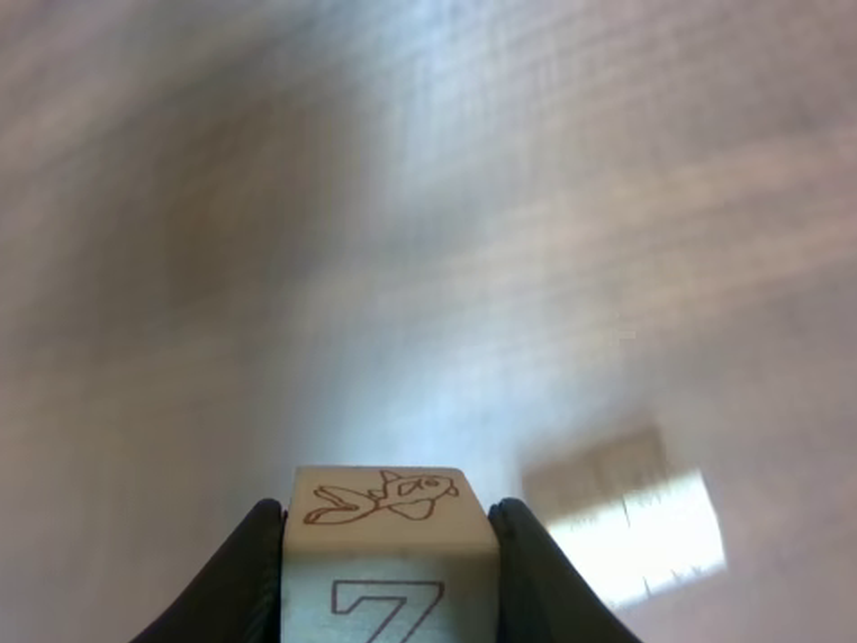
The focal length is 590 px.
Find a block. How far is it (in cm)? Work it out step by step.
Location: (387, 541)
Edges: (283, 557), (497, 557)
Apparent span = 497 - 283 = 214 px
Actual span ~ 2.8 cm
Distance = focal length * actual span / apparent span = 590 * 2.8 / 214 = 7.7 cm
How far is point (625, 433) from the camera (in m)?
0.239
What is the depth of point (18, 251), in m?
0.191
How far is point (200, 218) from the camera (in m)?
0.192
